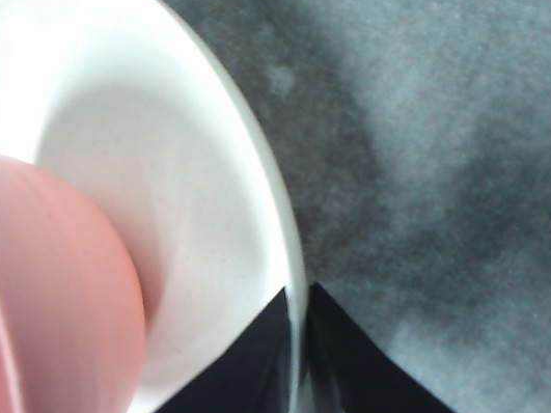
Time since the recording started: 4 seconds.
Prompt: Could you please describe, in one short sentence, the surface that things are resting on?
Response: Things are resting on a mottled grey surface.

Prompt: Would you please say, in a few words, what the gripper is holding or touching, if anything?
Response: The rim of the white dish

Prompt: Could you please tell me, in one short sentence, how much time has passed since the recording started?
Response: 4 seconds have passed since the recording started.

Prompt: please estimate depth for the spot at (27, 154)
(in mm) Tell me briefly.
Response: Close to 184 mm.

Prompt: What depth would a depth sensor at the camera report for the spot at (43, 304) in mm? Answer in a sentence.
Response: It's about 112 mm away.

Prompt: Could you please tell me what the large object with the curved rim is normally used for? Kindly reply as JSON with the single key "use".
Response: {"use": "holding or serving food"}

